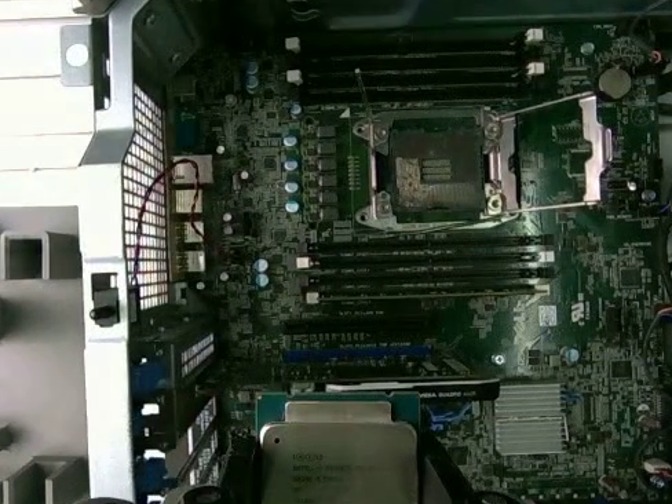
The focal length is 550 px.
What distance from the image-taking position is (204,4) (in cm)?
28.8

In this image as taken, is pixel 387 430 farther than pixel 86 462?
No

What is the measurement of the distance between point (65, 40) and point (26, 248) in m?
0.175

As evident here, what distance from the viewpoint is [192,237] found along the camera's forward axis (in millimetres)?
328

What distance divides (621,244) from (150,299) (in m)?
0.289

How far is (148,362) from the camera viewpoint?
22.7 cm

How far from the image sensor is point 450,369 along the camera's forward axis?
29.1 centimetres

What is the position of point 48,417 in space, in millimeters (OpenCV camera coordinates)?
(-193, 112, 352)

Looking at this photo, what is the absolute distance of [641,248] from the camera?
35.5cm

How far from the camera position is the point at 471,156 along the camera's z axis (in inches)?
13.76

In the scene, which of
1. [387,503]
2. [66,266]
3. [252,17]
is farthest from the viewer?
[66,266]

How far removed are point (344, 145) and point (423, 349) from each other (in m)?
0.138

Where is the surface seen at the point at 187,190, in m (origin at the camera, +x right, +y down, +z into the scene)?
(-0.087, -0.036, 0.316)

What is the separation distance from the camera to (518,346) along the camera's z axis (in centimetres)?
35.0

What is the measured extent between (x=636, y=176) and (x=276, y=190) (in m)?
0.229

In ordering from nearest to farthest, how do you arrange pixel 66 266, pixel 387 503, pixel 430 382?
pixel 387 503, pixel 430 382, pixel 66 266

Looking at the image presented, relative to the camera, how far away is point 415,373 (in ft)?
0.931

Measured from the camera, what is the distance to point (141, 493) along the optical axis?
215 millimetres

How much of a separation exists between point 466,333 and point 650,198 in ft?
0.473

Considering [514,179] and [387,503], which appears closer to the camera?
[387,503]

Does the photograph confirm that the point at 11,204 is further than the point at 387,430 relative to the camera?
Yes

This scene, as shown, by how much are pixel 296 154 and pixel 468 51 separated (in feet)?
0.417

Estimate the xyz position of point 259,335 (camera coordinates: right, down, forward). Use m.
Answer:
(-0.049, 0.053, 0.345)
